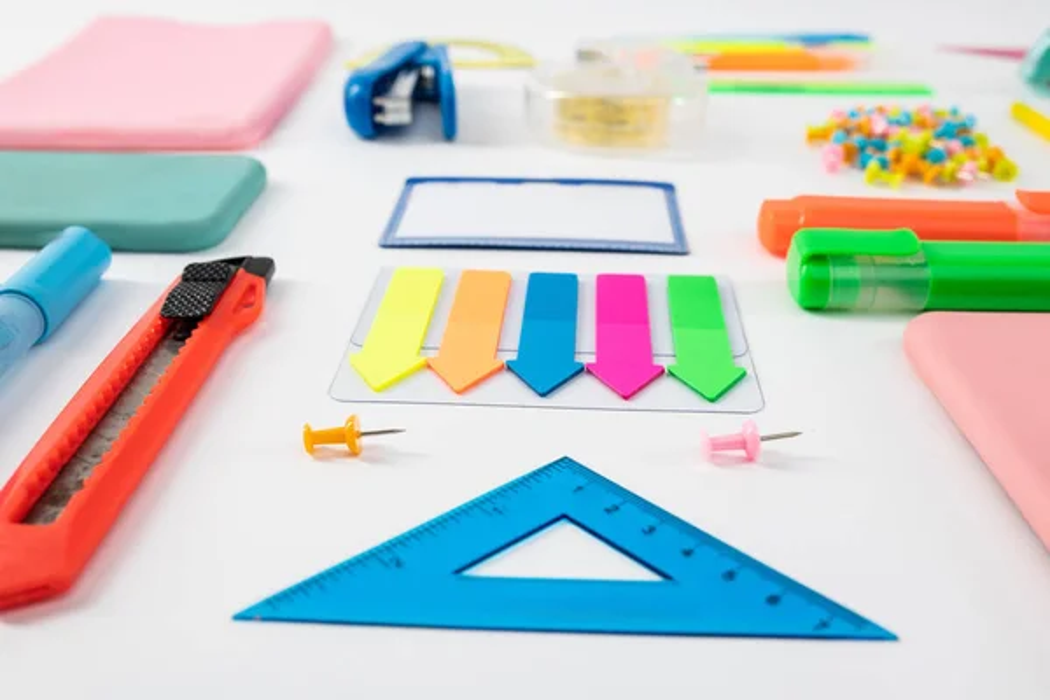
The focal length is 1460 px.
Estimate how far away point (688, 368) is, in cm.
32.3
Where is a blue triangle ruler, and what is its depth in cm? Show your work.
Pixel: (566, 604)
Opposite edges: (240, 615), (891, 636)
Apparent size = √((891 − 240)² + (636 − 615)²) = 651 px
Physical size ≈ 12.1 cm
Distance from the camera = focal length × physical size ÷ apparent size = 1460 × 12.1 ÷ 651 = 27.1 cm
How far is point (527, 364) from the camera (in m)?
0.323
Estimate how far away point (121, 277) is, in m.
0.358
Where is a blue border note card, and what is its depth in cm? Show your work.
Pixel: (538, 216)
Opposite edges: (391, 216), (681, 219)
Apparent size = √((681 − 391)² + (219 − 216)²) = 290 px
Physical size ≈ 7.8 cm
Distance from the camera = focal length × physical size ÷ apparent size = 1460 × 7.8 ÷ 290 = 39.3 cm
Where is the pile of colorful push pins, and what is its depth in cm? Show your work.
Pixel: (910, 146)
Opposite edges: (807, 133), (1015, 165)
Apparent size = √((1015 − 807)² + (165 − 133)²) = 210 px
Physical size ≈ 6.1 cm
Distance from the camera = focal length × physical size ÷ apparent size = 1460 × 6.1 ÷ 210 = 42.4 cm
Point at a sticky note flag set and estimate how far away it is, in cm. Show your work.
Pixel: (550, 342)
Opposite edges: (354, 338), (746, 345)
Apparent size = √((746 − 354)² + (345 − 338)²) = 392 px
Physical size ≈ 8.9 cm
Distance from the camera = focal length × physical size ÷ apparent size = 1460 × 8.9 ÷ 392 = 33.1 cm
